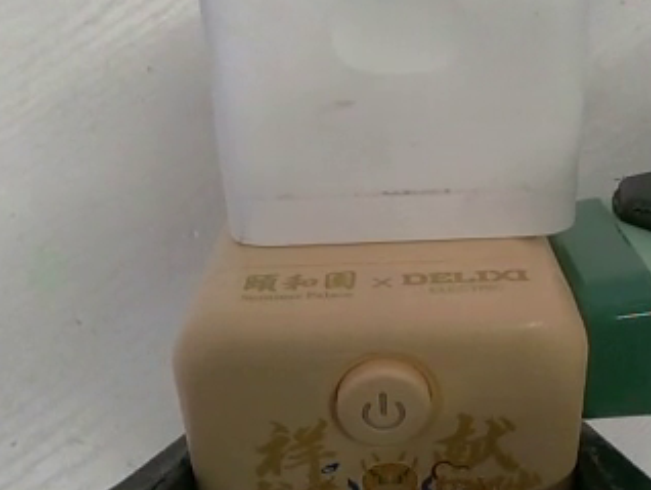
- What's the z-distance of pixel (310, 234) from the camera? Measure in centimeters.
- approximately 11.7 cm
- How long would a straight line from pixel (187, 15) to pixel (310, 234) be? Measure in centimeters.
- approximately 12.0 cm
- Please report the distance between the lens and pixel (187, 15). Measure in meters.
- approximately 0.217 m
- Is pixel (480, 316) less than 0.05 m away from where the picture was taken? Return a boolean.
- false
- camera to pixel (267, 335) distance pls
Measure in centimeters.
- approximately 10.4 cm
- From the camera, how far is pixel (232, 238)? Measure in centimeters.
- approximately 12.2 cm
